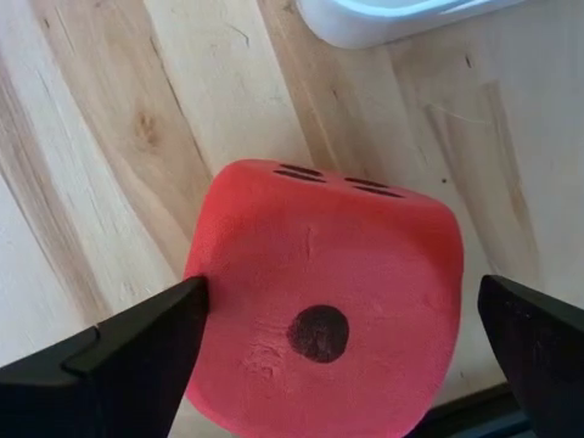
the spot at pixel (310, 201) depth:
106 mm
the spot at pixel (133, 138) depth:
174 mm
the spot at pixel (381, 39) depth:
153 mm
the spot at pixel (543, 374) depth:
79 mm
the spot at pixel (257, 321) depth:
109 mm
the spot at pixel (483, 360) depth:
201 mm
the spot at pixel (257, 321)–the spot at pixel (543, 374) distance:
69 mm
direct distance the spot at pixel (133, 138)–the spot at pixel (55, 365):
130 mm
